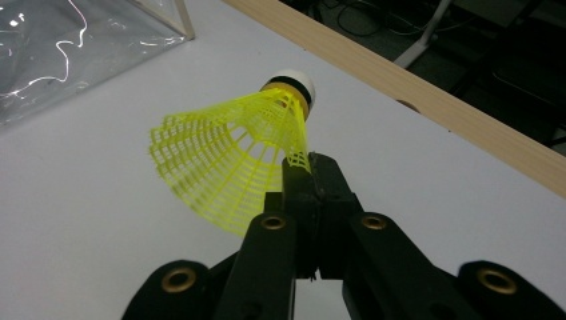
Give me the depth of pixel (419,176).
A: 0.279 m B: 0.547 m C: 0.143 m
A: 0.279 m
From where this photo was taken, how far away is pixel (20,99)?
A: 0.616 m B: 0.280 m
B: 0.280 m
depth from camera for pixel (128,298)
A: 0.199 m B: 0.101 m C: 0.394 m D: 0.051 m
A: 0.199 m
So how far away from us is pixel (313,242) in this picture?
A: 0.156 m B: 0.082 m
B: 0.082 m
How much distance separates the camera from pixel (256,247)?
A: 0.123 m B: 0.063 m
B: 0.063 m
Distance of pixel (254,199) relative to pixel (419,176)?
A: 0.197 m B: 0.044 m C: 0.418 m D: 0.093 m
A: 0.197 m
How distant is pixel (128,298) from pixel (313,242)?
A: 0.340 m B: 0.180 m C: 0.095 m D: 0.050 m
B: 0.180 m
